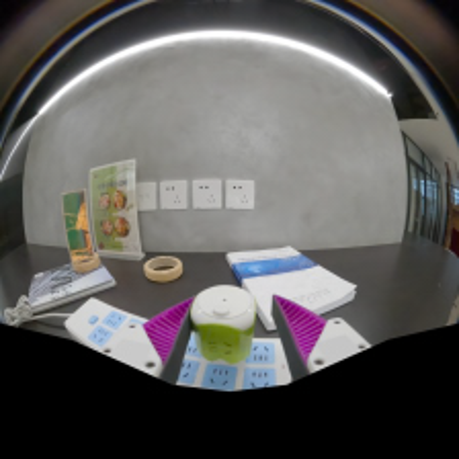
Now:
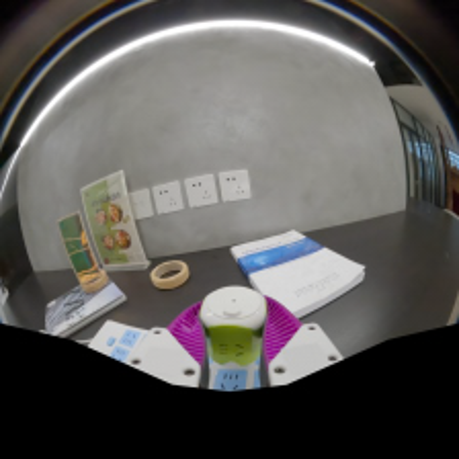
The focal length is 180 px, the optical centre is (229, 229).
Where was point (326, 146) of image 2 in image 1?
[333, 170]
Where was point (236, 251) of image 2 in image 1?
[232, 257]
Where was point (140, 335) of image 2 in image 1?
[126, 318]
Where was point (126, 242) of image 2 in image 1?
[124, 231]
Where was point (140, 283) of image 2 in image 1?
[132, 272]
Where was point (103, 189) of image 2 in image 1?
[112, 174]
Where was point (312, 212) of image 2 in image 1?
[310, 231]
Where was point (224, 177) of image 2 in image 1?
[231, 184]
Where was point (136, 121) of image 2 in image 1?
[156, 116]
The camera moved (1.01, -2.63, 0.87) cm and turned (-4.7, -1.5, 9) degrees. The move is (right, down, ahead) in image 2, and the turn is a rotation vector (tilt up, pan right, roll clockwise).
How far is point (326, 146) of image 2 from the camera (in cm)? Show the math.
Same point in image 1: (333, 170)
Lens distortion: too large to triangulate
Depth by eye ≈ 50.3 cm
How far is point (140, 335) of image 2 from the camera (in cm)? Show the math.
Same point in image 1: (126, 318)
Lens distortion: too large to triangulate
Depth by eye ≈ 21.6 cm
